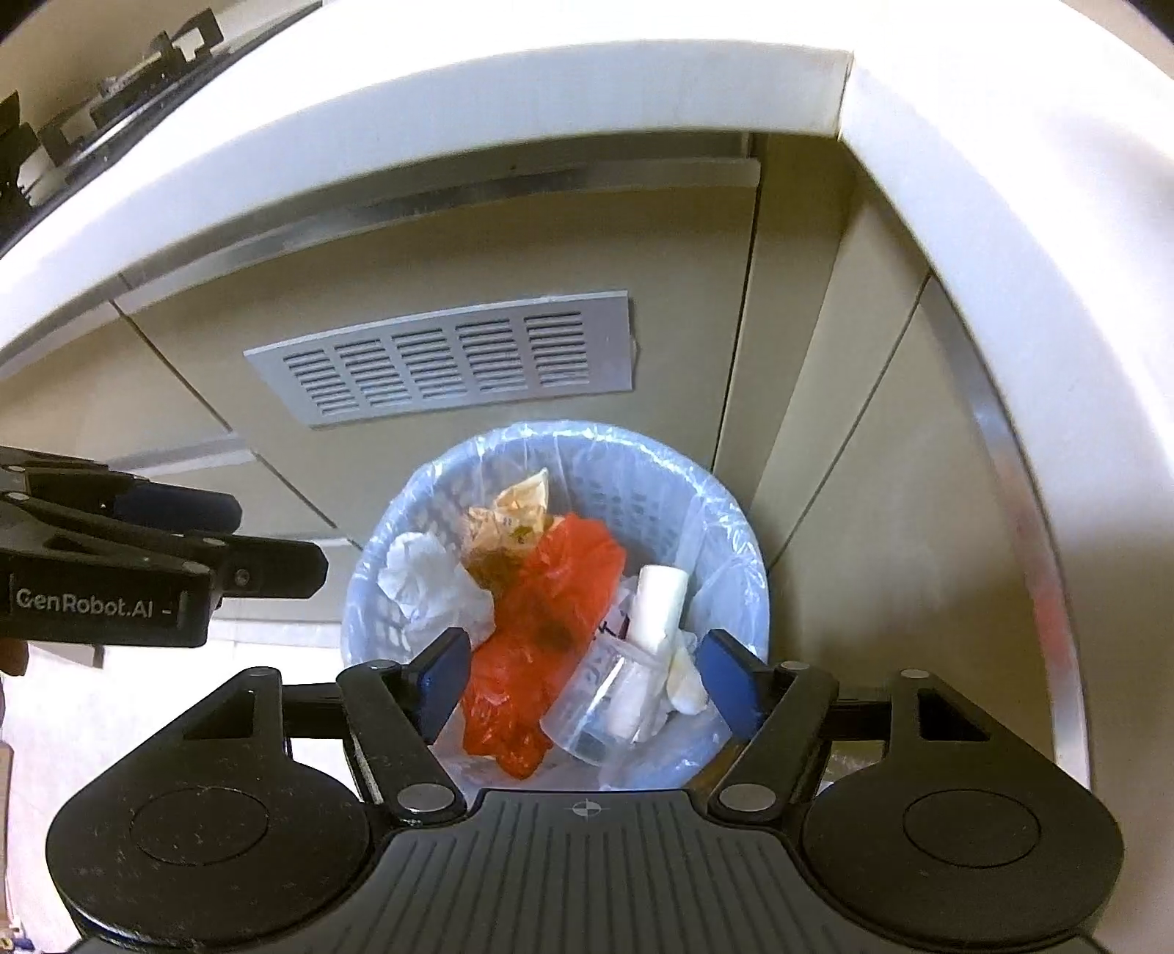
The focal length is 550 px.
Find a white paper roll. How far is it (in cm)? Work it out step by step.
Position in the image: (656, 601)
Opposite edges: (647, 652), (666, 566)
Size in the image = sqrt((666 - 647)**2 + (652 - 566)**2) = 88 px
Real size ~ 5.5 cm
Distance from the camera = focal length * real size / size in the image = 550 * 5.5 / 88 = 34.4 cm
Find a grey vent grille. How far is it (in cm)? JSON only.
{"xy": [447, 360], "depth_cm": 30.1}
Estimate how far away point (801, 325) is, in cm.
27.8
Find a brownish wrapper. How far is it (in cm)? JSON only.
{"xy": [513, 521], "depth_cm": 34.9}
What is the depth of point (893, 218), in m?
0.171
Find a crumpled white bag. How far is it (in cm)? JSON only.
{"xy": [434, 579], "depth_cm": 32.2}
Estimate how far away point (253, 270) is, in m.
0.224
